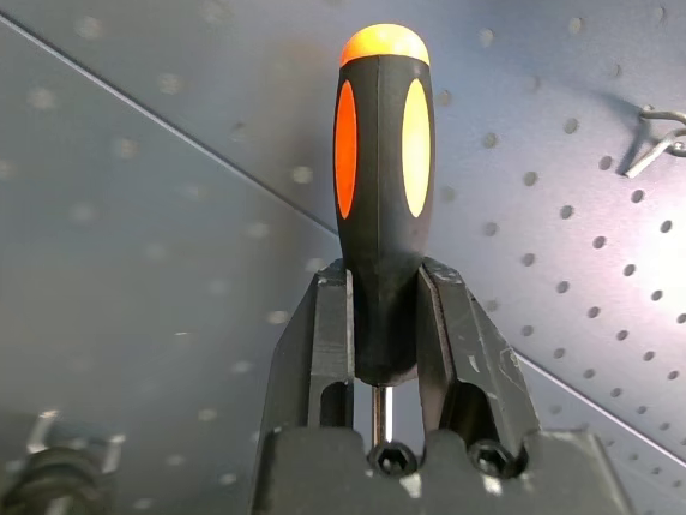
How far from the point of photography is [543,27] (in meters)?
0.158

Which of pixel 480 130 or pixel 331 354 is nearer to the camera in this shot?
pixel 331 354

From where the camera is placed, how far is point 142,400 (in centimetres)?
17.5

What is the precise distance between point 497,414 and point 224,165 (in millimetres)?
113

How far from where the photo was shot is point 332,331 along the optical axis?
0.092 m

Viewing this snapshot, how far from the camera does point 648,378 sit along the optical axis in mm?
238

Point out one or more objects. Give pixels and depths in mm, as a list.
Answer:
- bare metal hook (669,141): 184 mm
- black-and-orange screwdriver handle (380,189): 107 mm

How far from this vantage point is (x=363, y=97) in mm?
105

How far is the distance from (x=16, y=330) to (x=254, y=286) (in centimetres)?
7.8

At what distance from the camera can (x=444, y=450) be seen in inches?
2.50

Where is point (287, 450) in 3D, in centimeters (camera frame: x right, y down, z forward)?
(-0.7, 2.5, 6.3)

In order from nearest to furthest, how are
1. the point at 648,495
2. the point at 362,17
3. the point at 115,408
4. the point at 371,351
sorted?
the point at 371,351 < the point at 362,17 < the point at 115,408 < the point at 648,495

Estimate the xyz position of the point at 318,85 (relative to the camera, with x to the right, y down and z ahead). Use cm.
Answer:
(-0.8, -5.5, 14.9)

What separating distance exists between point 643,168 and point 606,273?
4.7 centimetres

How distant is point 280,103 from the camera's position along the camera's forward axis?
0.149 metres

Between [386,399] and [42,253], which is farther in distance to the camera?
[42,253]

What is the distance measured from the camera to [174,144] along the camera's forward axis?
0.145 meters

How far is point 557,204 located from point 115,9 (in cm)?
16.6
